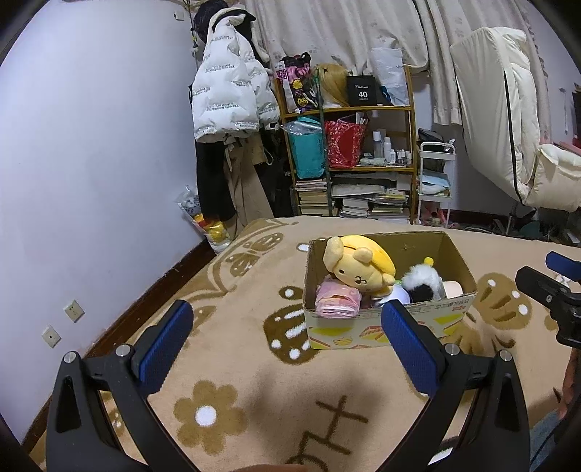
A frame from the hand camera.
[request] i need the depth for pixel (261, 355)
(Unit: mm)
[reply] 313 millimeters.
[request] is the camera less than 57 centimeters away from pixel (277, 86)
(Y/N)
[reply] N.
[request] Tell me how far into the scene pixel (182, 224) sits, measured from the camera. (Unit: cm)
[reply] 122.9 centimeters.
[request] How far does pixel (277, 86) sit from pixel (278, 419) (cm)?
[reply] 125.0 centimeters.
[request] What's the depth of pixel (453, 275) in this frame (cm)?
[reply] 28.3 centimeters.
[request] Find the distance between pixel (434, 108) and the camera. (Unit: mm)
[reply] 880 millimeters.
